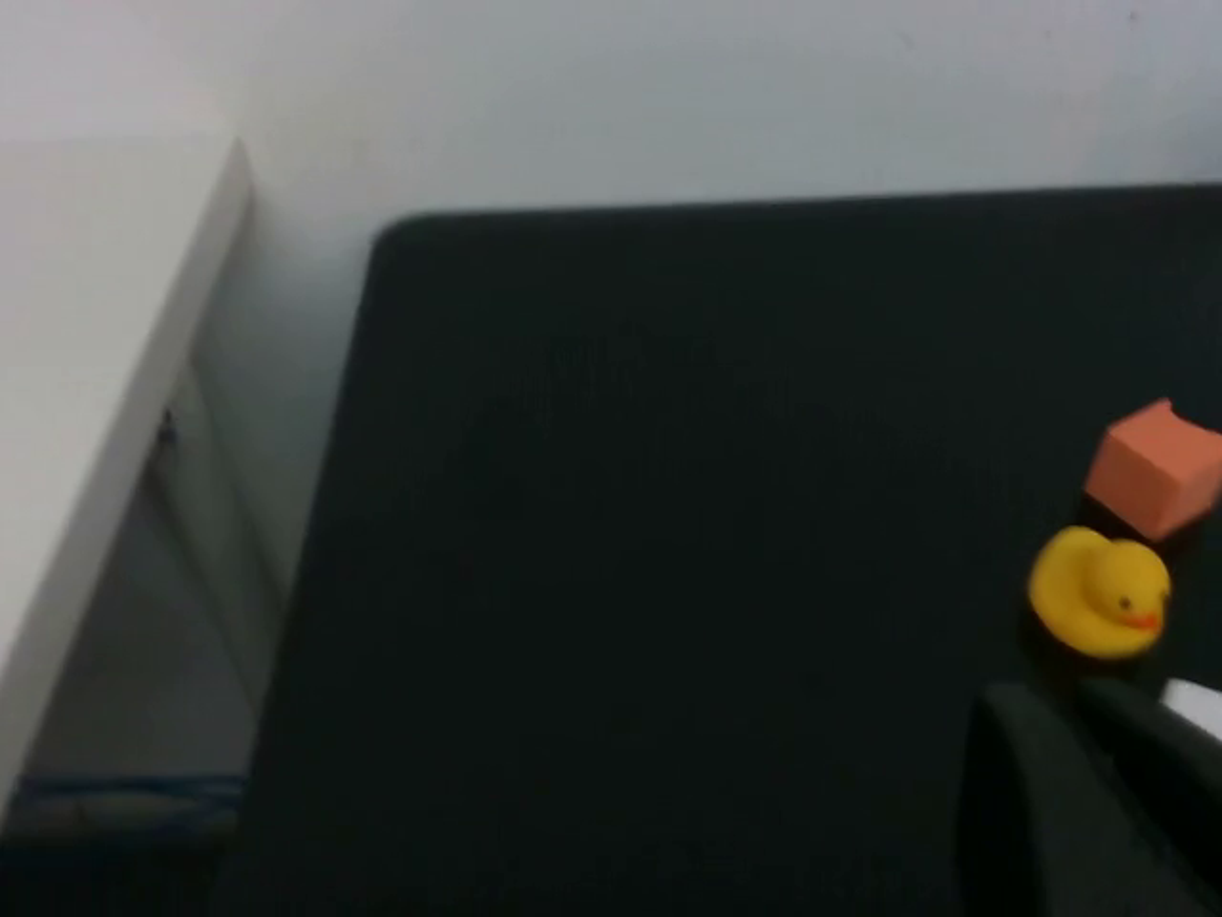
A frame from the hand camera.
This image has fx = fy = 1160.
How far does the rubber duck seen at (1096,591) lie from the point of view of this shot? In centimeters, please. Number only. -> 45.5
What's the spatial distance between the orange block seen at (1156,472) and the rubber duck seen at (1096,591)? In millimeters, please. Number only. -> 76
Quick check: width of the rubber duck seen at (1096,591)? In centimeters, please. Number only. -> 5.2
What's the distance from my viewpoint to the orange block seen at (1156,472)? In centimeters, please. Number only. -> 49.8
